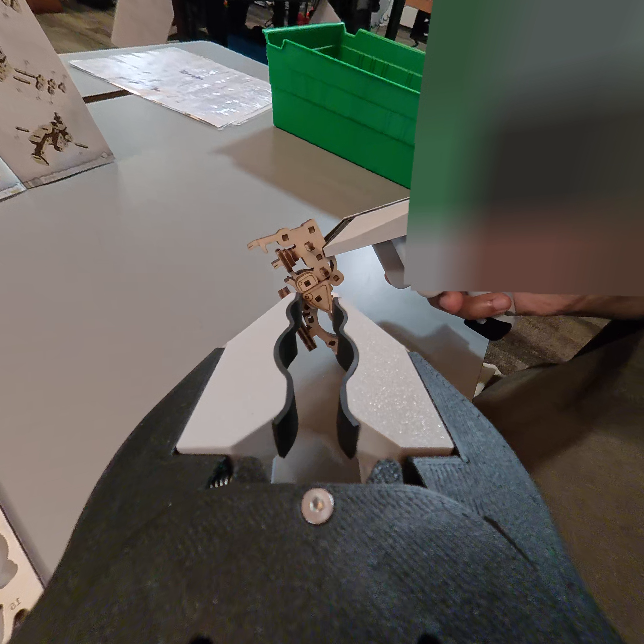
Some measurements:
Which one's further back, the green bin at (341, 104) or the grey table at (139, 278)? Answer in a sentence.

Of the green bin at (341, 104) and the grey table at (139, 278), the one with the larger depth is the green bin.

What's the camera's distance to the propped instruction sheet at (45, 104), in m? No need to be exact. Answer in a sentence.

The distance between the lens and the propped instruction sheet at (45, 104) is 0.25m.

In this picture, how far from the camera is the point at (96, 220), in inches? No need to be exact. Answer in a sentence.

From where the picture was taken, the point at (96, 220) is about 10in away.

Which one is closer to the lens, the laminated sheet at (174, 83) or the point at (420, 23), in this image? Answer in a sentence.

Depth-wise, of the laminated sheet at (174, 83) and the point at (420, 23), the nearer is the laminated sheet at (174, 83).

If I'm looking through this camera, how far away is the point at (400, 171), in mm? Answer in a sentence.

The range from the camera to the point at (400, 171) is 370mm.

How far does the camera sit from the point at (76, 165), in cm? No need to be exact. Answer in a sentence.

In camera coordinates, the point at (76, 165) has a depth of 28cm.

